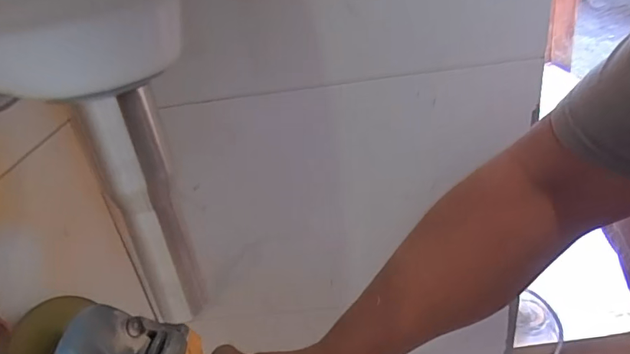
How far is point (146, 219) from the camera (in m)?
0.232
